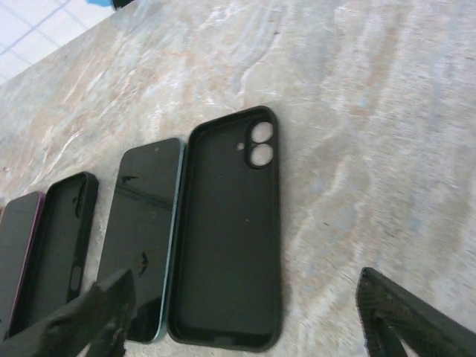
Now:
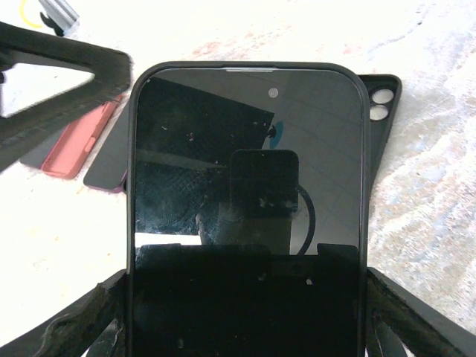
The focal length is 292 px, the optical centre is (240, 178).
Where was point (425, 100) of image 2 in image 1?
[307, 124]
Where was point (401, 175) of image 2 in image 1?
[309, 232]
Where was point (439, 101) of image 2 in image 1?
[321, 120]
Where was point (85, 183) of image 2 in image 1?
out of view
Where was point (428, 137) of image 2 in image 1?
[323, 171]
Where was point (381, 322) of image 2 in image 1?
on the gripper
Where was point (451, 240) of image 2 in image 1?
hidden
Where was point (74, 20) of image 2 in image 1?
out of view
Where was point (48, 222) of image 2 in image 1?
out of view
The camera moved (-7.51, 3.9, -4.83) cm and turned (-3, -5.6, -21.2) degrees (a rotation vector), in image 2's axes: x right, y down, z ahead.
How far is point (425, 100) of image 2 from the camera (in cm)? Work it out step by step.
In image 1: (307, 124)
Lens distortion: small
Corrected for the turn = (307, 124) rotated by (3, 5.6, 21.2) degrees = (357, 141)
Disparity in x = 357 - 425 = -68 px
Pixels from centre = 357 - 240 = 117 px
Depth = (focal length * move right - pixels from centre * move ahead) / disparity = (292 * (-7.51) - 117 * (-4.83)) / (-68) = (-2192.92 - (-565.11)) / (-68) = -1627.81 / (-68) = 23.9 cm
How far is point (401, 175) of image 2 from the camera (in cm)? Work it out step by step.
In image 1: (309, 232)
Lens distortion: small
Corrected for the turn = (309, 232) rotated by (3, 5.6, 21.2) degrees = (316, 245)
Disparity in x = 316 - 401 = -85 px
Pixels from centre = 316 - 240 = 76 px
Depth = (focal length * move right - pixels from centre * move ahead) / disparity = (292 * (-7.51) - 76 * (-4.83)) / (-85) = (-2192.92 - (-367.08)) / (-85) = -1825.84 / (-85) = 21.5 cm
